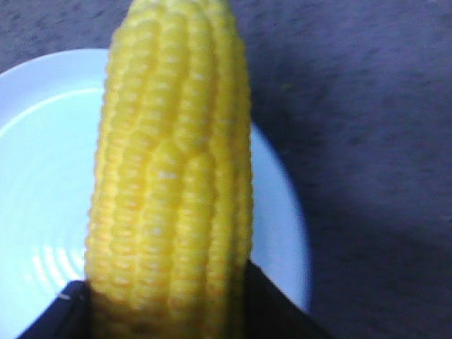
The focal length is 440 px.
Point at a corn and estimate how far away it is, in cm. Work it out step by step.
Position in the image: (169, 227)
Edges: (91, 199), (251, 201)
Span in the image = √((251 − 91)² + (201 − 199)²) = 160 px
Physical span ≈ 3.8 cm
Depth = focal length × physical span / span in the image = 440 × 3.8 / 160 = 10.4 cm
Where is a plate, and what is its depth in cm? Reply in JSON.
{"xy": [1, 198], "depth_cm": 22.6}
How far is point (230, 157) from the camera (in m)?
0.103
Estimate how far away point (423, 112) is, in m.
0.198
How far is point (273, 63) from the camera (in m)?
0.210
